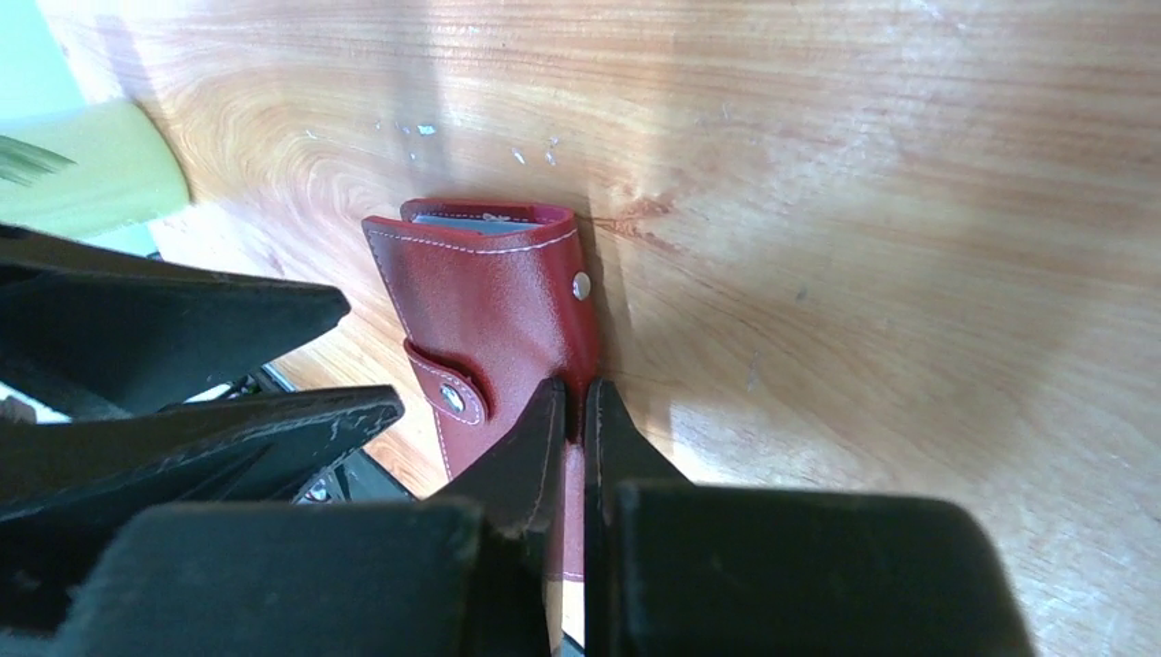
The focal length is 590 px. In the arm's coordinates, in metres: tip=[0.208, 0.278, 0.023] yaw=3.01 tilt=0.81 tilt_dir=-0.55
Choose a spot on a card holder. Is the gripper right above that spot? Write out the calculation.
Card holder: pixel (485, 286)
Going straight down, the gripper lands at: (589, 371)
Gap right in the picture ≈ -0.016 m
Gap up in the picture ≈ 0.027 m
Picture right, in the arm's axes = (cos(yaw), sin(yaw)) = (cos(3.01), sin(3.01)) = (-0.991, 0.131)
Picture up, in the arm's axes = (-sin(yaw), cos(yaw)) = (-0.131, -0.991)
Move = gap right · picture right + gap up · picture up = -0.016 · (-0.991, 0.131) + 0.027 · (-0.131, -0.991) = (0.012, -0.029) m
New position = tip + move = (0.208, 0.278) + (0.012, -0.029) = (0.220, 0.249) m
Length of the move = √(0.012² + (-0.029)²) = 0.031 m
Lined up (within 0.02 m)? 0.031 ≥ 0.02, so no
